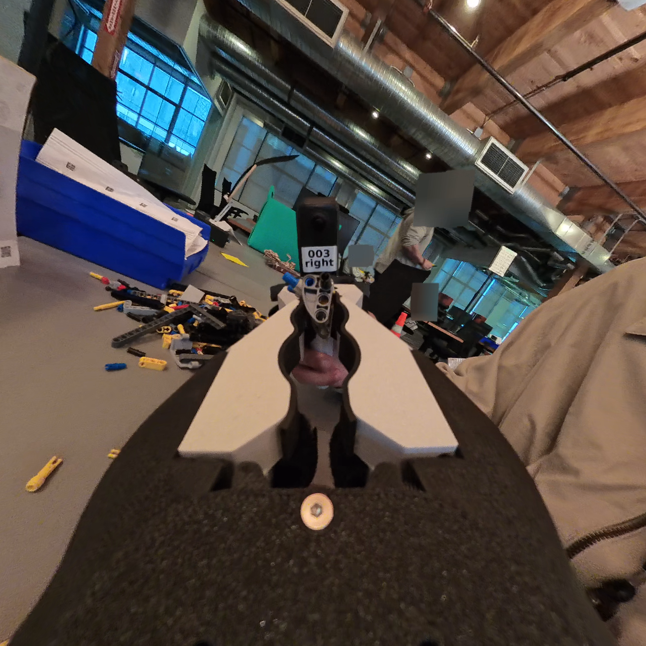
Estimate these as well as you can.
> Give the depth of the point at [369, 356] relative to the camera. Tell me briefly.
From where the picture was taken, the point at [369, 356] is about 9.3 centimetres away.
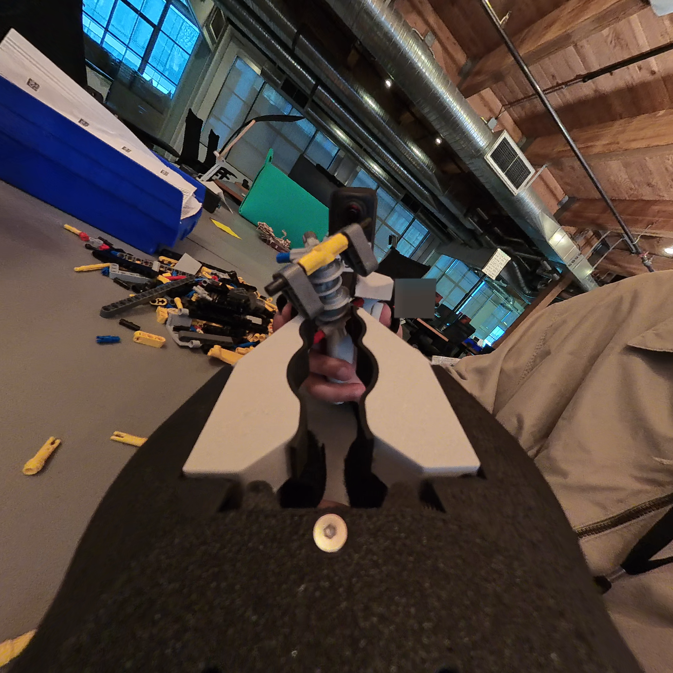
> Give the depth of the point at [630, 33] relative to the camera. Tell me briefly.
From where the picture was taken, the point at [630, 33] is about 218.4 centimetres away.
